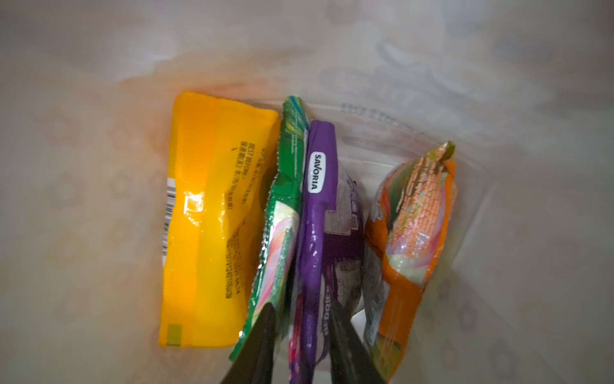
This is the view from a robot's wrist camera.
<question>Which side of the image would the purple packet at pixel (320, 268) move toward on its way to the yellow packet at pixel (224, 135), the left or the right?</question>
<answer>left</answer>
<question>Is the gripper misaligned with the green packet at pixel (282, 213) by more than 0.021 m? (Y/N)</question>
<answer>Y</answer>
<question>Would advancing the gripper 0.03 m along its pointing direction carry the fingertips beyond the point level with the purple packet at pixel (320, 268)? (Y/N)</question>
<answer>Y</answer>
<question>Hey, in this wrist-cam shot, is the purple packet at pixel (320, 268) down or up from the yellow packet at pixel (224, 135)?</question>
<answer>down</answer>
